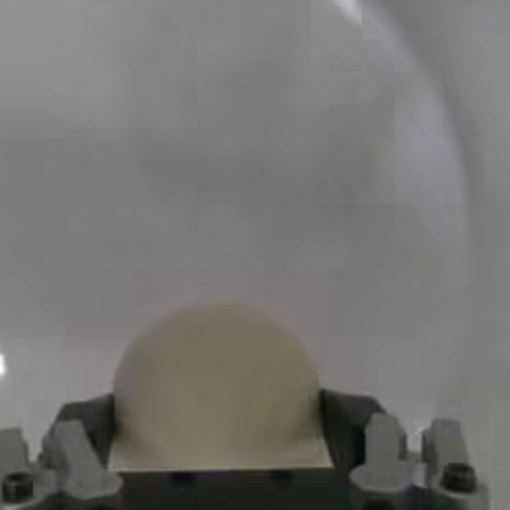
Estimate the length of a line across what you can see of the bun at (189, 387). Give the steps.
Actual size ≈ 7.1 cm
Opposite edges: (114, 387), (319, 387)
Size in the image = 319 − 114 = 205 px
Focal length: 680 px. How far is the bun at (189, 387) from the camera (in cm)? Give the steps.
Distance = focal length × actual size / size in the image = 680 × 7.1 / 205 = 23.6 cm
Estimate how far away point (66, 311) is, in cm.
34.8
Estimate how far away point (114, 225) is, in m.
0.350
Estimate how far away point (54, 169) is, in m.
0.345
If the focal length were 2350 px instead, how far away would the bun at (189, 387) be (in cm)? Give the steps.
Distance = focal length × actual size / size in the image = 2350 × 7.1 / 205 = 81.4 cm
